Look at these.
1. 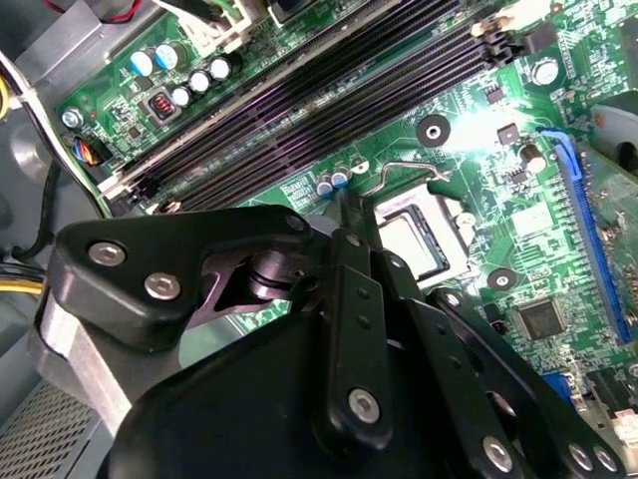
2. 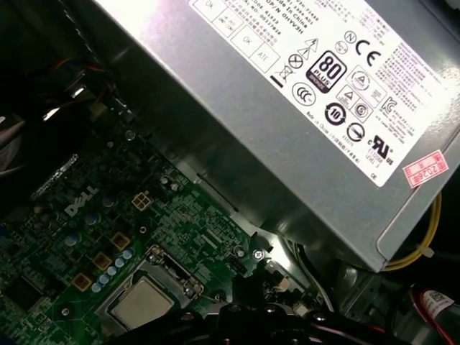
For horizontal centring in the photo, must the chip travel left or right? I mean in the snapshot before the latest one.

Left.

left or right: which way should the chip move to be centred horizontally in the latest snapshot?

Right.

